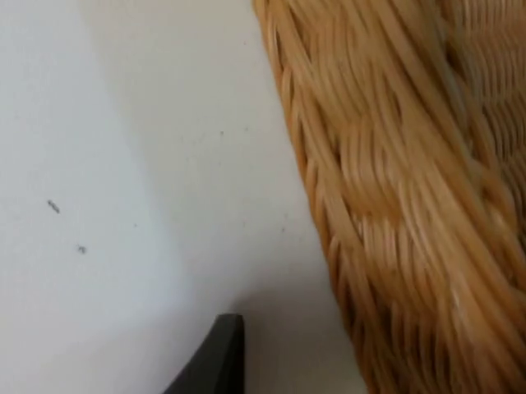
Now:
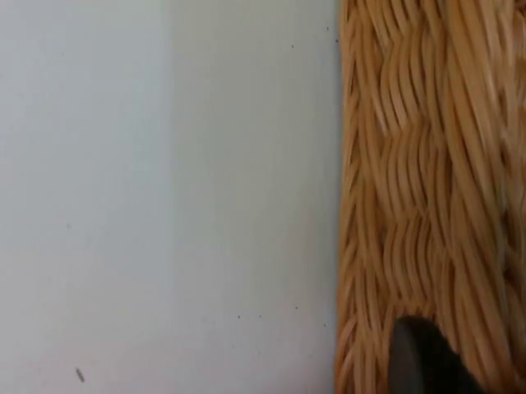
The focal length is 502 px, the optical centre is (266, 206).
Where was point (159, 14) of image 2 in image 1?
out of view
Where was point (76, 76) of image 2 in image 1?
out of view
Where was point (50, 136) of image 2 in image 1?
out of view
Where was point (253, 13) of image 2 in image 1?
out of view
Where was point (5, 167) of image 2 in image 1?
out of view
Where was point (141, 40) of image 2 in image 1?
out of view
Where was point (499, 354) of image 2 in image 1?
on the gripper
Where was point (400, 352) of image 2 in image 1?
on the gripper
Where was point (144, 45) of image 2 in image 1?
out of view
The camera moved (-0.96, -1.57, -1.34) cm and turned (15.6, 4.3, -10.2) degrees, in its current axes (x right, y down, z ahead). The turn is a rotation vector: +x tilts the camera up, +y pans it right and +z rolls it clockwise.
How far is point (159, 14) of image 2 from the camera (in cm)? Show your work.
In image 1: out of view, so can't triangulate
Depth ≈ 16.7 cm
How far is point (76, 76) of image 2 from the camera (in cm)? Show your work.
In image 1: out of view, so can't triangulate
Depth ≈ 14.3 cm
